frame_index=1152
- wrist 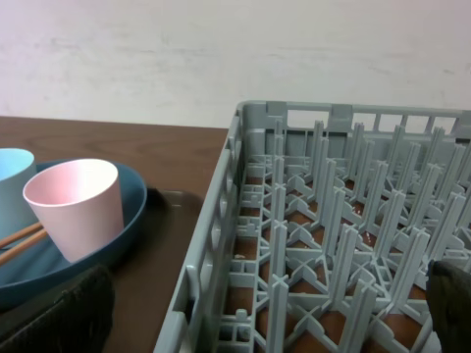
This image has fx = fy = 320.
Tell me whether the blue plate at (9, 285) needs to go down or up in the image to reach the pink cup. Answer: Up
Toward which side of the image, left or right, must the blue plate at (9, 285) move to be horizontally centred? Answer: Right
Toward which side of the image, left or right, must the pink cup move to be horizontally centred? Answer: Right
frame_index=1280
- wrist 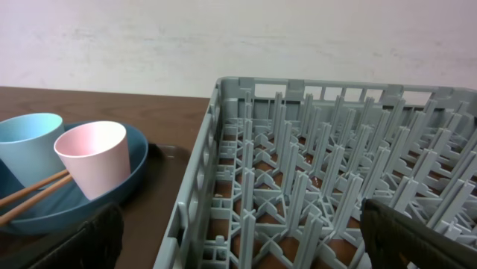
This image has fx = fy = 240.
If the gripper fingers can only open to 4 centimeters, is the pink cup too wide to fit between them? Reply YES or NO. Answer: YES
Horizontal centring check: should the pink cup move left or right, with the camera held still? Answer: Right
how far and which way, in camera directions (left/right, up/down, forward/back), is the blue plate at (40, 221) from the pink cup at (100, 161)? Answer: 4.3 centimeters to the left, 5.4 centimeters down, 2.8 centimeters back
